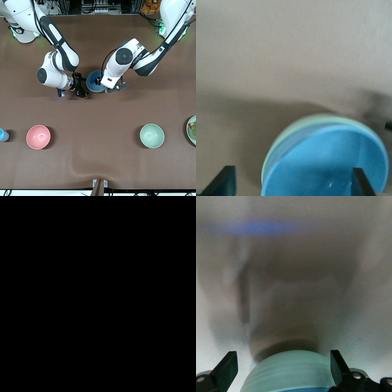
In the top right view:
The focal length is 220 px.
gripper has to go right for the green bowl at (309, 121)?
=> Yes
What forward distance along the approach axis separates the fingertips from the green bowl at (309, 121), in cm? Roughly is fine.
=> 5 cm
